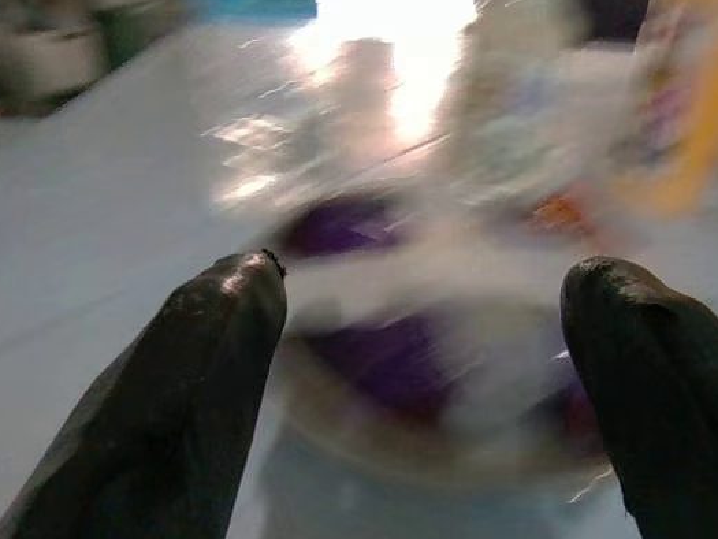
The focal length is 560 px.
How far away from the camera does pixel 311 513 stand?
0.16 meters

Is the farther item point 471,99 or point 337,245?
point 471,99

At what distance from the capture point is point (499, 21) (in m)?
0.28

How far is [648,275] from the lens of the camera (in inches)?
3.27

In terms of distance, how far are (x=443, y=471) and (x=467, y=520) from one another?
0.047 ft

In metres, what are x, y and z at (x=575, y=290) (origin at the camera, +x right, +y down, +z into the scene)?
(0.039, 0.004, 0.098)

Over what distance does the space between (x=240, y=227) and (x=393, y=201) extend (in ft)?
0.29

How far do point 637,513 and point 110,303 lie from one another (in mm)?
218

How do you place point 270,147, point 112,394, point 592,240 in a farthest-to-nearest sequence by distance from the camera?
1. point 270,147
2. point 592,240
3. point 112,394

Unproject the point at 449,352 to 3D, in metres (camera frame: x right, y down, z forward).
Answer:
(0.029, 0.027, 0.179)

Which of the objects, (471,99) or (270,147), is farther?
(270,147)

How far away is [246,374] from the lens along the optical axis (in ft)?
0.27

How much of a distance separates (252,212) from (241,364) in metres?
0.23

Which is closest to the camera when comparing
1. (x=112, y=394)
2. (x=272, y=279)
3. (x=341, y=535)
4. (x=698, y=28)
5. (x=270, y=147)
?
(x=112, y=394)

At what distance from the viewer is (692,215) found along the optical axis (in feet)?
1.03

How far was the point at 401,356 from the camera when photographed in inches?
7.00

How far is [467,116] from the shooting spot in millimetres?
321

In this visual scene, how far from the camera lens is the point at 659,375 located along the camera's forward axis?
0.224 feet

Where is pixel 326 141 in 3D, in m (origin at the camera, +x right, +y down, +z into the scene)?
(-0.023, -0.090, 0.390)

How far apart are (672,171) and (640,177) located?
20 millimetres

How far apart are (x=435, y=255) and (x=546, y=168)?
153 mm

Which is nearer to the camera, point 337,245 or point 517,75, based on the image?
point 337,245

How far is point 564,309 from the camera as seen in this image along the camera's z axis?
10.6cm
